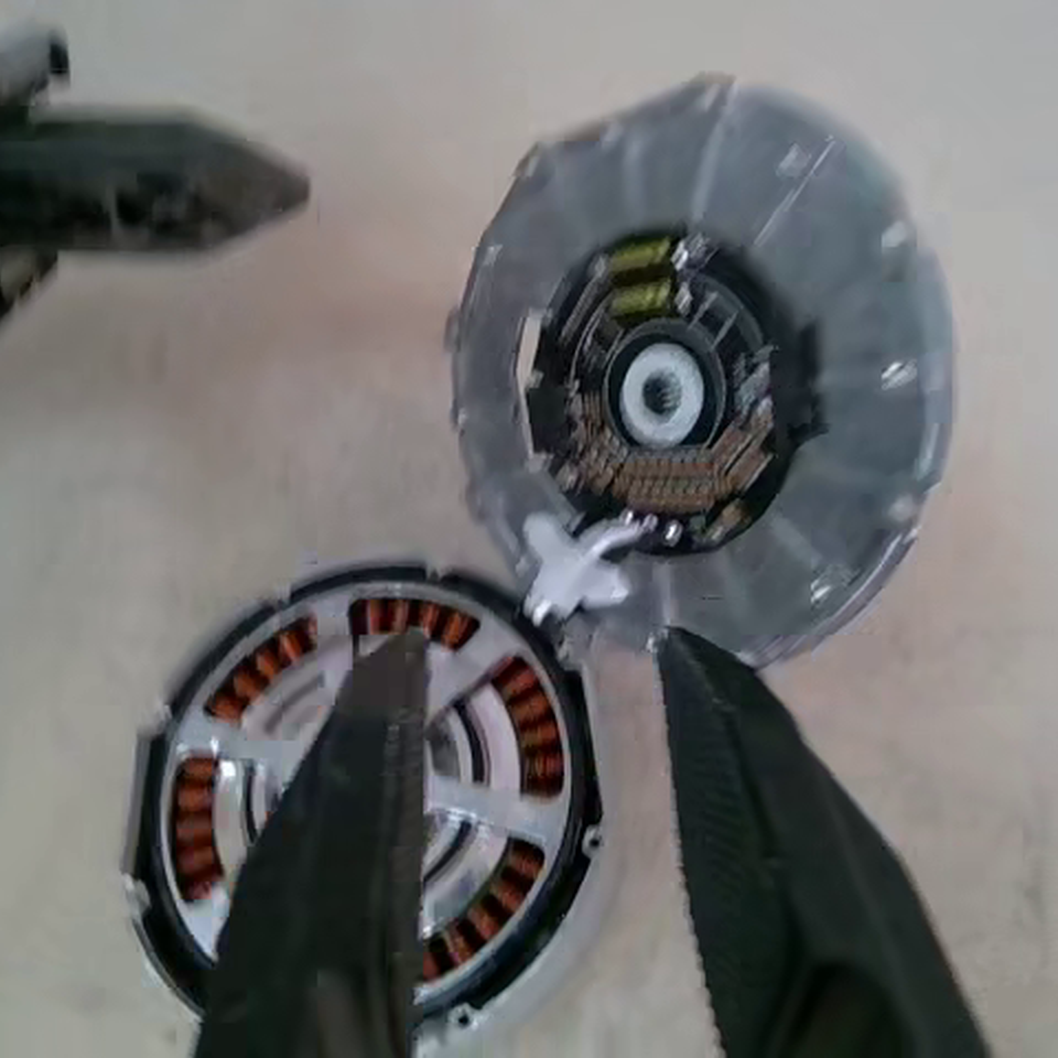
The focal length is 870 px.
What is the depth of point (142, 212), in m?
0.185
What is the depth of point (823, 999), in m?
0.061
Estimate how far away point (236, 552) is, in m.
0.237
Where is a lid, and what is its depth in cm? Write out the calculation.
Pixel: (702, 329)
Endpoints: (621, 640), (787, 96)
Span in the image = sqrt((787 - 621)^2 + (640 - 96)^2) = 569 px
Physical span: about 8.7 cm
Depth = focal length * physical span / span in the image = 870 * 8.7 / 569 = 13.3 cm
